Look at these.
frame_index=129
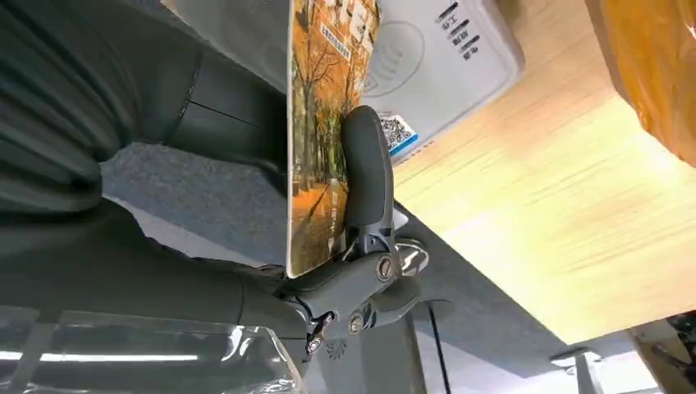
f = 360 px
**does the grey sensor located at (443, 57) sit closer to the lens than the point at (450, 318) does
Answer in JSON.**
{"value": true}

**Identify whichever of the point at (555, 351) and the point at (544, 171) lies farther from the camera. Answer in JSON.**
{"value": "point at (555, 351)"}

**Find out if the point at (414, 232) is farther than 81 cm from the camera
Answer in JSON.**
{"value": true}

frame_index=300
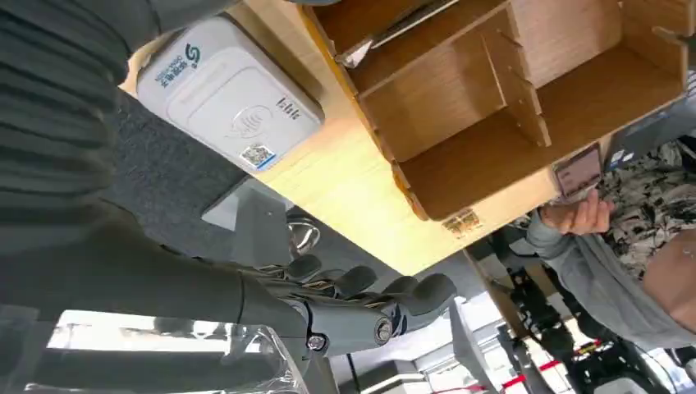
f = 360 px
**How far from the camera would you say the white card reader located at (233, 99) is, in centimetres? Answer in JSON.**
{"value_cm": 26.2}

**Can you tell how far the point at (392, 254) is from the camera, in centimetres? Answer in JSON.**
{"value_cm": 61.1}

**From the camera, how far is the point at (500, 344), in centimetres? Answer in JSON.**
{"value_cm": 467.4}

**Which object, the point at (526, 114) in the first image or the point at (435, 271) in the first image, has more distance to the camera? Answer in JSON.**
{"value": "point at (435, 271) in the first image"}

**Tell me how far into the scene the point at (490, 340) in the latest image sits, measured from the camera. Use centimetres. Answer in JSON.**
{"value_cm": 470.1}

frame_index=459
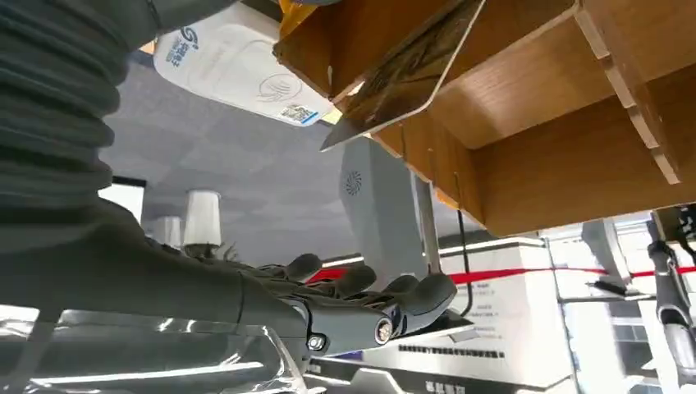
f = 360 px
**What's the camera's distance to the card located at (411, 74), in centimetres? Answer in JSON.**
{"value_cm": 11.7}

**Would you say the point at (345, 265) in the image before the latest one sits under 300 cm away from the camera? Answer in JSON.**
{"value": true}

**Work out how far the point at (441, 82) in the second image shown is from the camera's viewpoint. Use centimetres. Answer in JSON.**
{"value_cm": 26.5}

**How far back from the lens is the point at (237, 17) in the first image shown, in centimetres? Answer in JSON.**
{"value_cm": 12.8}

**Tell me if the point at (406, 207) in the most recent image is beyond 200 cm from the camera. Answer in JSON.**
{"value": false}

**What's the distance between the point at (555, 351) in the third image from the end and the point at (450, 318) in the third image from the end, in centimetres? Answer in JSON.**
{"value_cm": 127.0}

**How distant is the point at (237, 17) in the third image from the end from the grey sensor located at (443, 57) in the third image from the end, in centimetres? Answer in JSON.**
{"value_cm": 8.0}

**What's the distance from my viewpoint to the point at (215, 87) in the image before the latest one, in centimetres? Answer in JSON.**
{"value_cm": 25.0}

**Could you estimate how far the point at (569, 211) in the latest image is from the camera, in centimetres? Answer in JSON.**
{"value_cm": 19.1}

